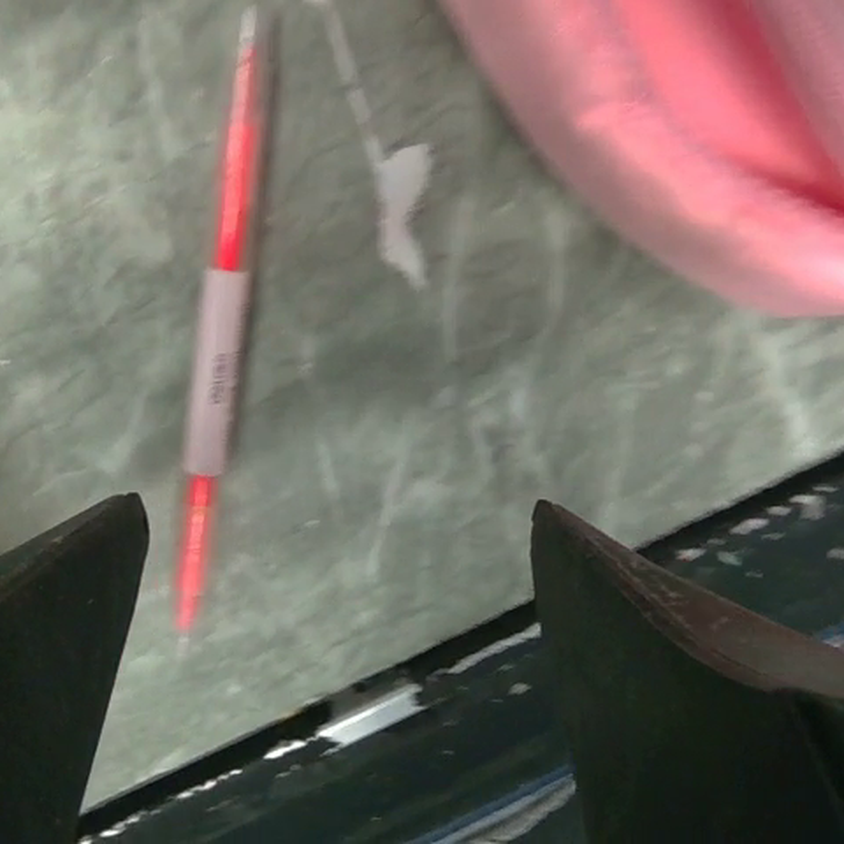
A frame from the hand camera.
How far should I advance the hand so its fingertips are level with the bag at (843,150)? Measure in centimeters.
Approximately 3.3 cm
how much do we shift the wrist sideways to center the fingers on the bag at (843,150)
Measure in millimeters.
Right: 84 mm
